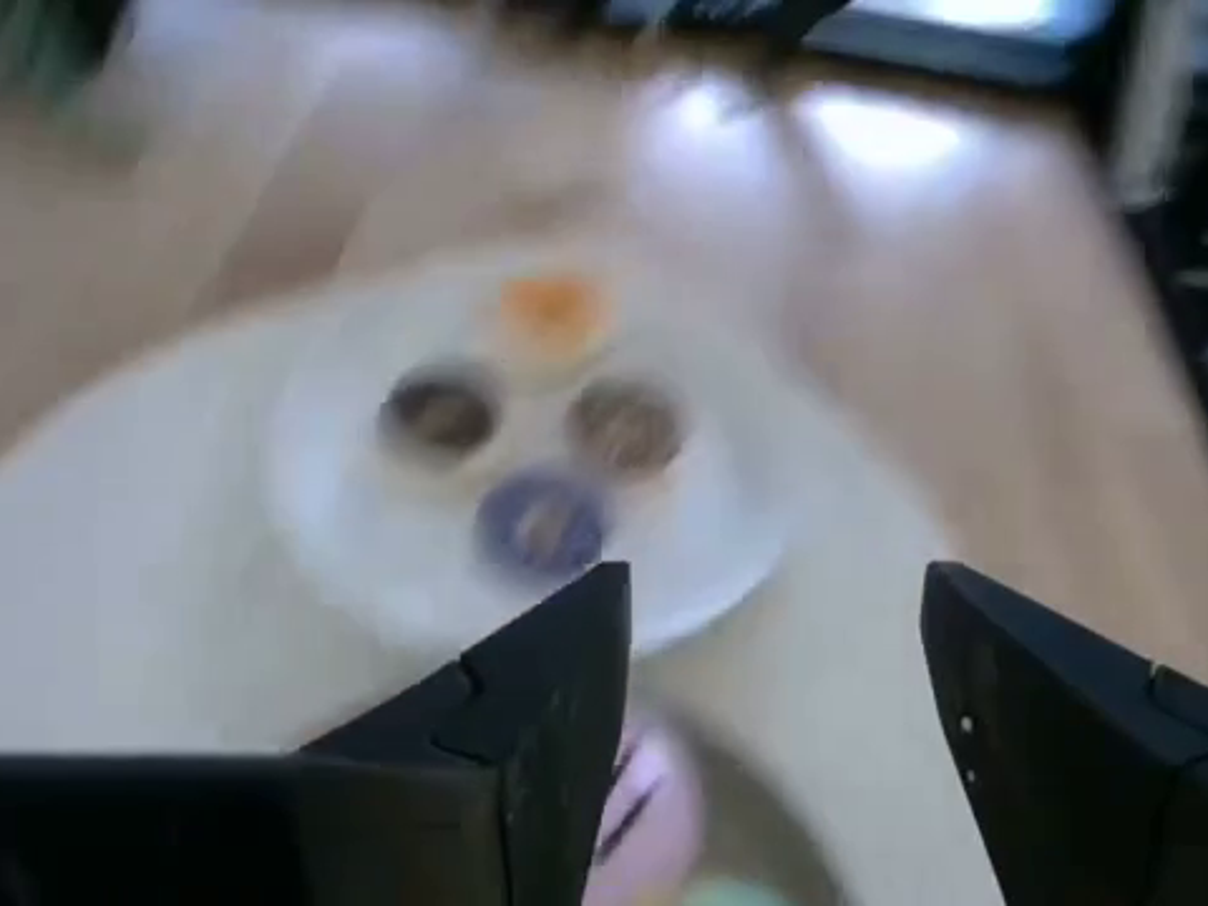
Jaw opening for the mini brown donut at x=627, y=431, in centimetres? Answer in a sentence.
Edge to edge, the mini brown donut at x=627, y=431 spans 4 centimetres.
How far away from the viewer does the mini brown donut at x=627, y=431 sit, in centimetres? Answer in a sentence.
The mini brown donut at x=627, y=431 sits 31 centimetres from the camera.
